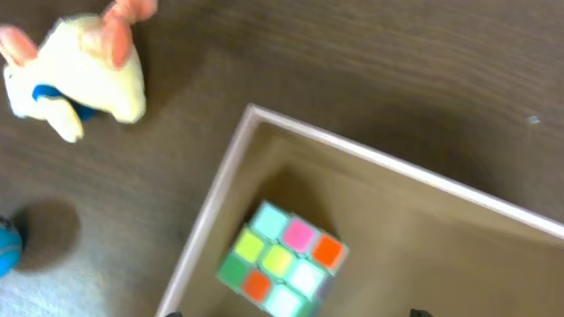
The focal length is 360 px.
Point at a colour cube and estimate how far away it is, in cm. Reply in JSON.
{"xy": [286, 257], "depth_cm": 21.2}
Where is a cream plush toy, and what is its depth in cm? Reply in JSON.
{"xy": [75, 77], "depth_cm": 26.0}
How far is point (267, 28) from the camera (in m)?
0.297
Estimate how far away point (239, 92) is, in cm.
29.6
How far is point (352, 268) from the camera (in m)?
0.263
